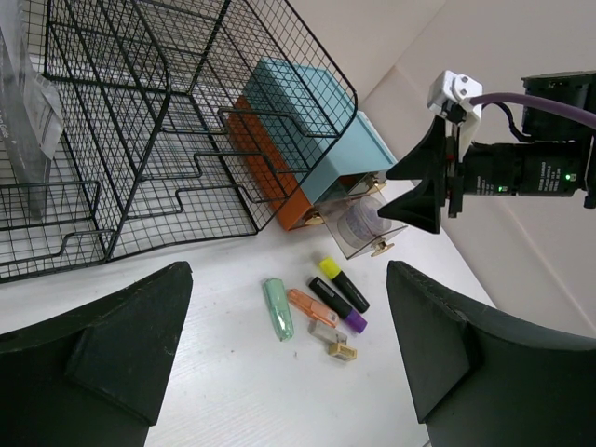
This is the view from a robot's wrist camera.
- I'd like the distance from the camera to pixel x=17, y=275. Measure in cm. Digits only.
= 34.9
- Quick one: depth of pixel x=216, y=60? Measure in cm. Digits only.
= 63.3
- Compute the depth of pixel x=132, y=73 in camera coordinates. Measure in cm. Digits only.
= 29.2
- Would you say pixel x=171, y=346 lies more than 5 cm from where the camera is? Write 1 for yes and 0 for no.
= 1
